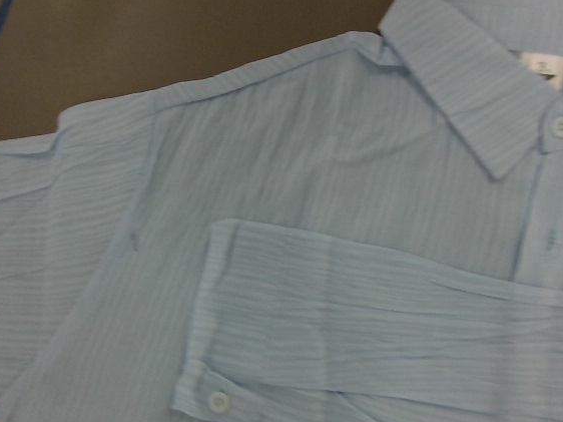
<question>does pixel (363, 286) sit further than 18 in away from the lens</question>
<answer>no</answer>
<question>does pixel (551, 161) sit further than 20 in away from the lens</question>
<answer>no</answer>
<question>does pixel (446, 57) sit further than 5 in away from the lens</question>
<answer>yes</answer>
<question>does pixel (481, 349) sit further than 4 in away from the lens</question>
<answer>yes</answer>
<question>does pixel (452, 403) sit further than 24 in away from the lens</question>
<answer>no</answer>
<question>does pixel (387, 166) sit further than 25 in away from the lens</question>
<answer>no</answer>
